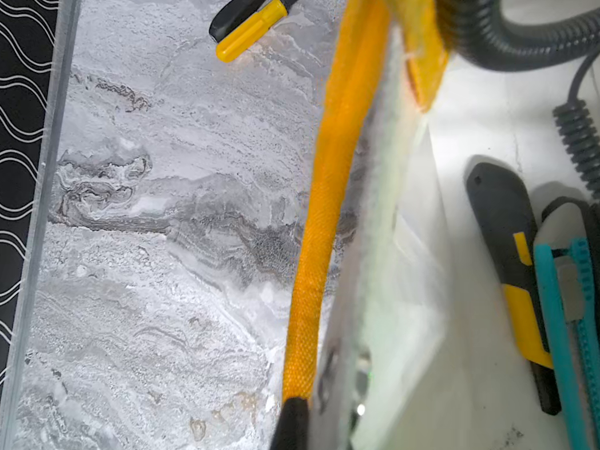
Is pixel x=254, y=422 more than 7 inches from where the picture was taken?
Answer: yes
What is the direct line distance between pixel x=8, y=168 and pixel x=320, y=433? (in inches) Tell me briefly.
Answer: Straight line: 18.1 inches.
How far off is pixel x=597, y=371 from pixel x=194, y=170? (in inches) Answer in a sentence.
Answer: My estimate is 12.8 inches.
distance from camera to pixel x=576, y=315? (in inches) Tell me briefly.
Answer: Maybe 8.8 inches.
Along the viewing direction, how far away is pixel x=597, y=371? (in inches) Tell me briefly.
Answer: 8.7 inches, roughly.
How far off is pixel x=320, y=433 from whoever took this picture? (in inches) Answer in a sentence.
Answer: That's 3.0 inches.
